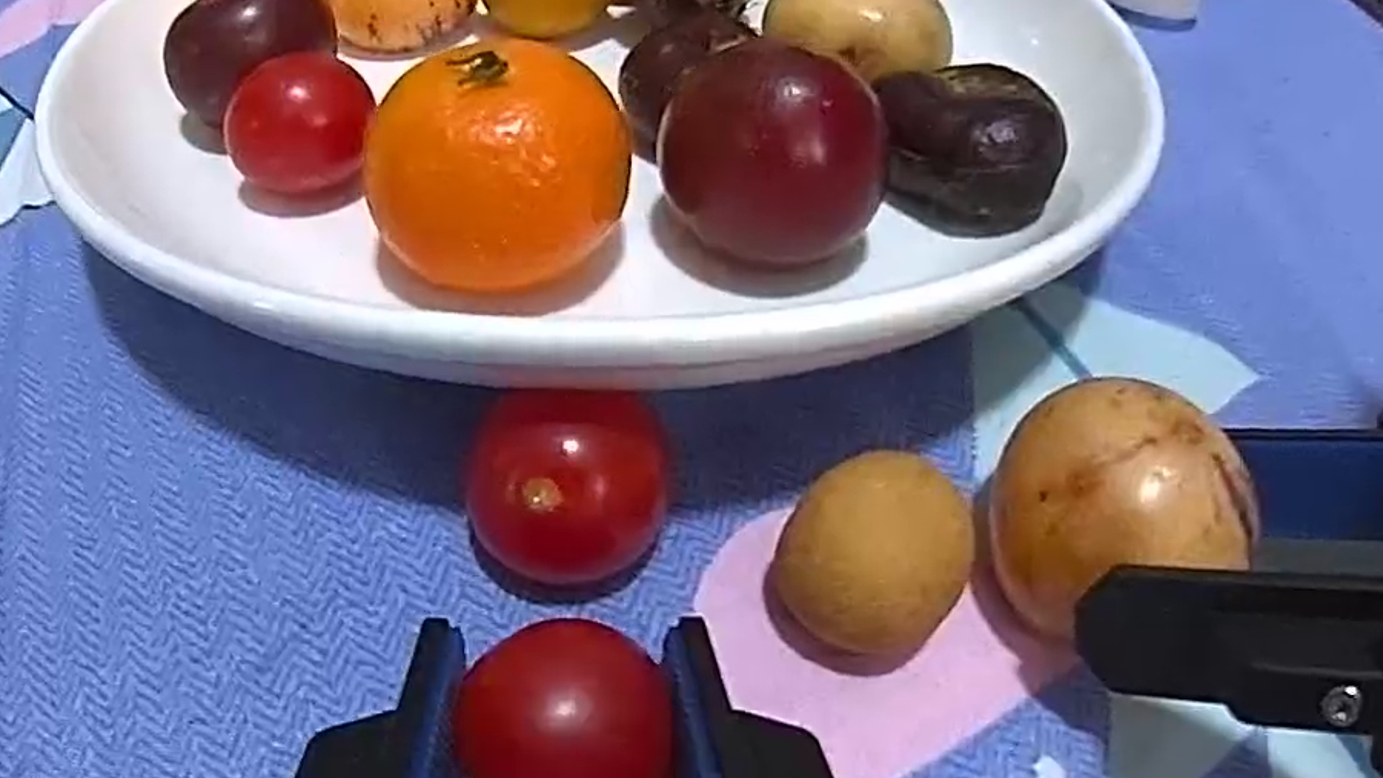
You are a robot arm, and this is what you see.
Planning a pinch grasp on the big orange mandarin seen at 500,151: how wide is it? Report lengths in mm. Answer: 43 mm
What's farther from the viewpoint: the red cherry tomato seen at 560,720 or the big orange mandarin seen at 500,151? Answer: the big orange mandarin
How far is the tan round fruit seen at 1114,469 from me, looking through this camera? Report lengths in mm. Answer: 111 mm
